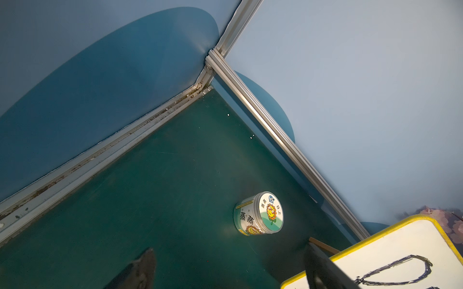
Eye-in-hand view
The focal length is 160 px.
how long is the thing, the jar
Use a full sentence.
Based on the photo, the length of the jar is estimated at 0.115 m.
How far is the jar from me, looking through this camera? Use a full sentence.
In camera coordinates, the jar has a depth of 0.327 m.
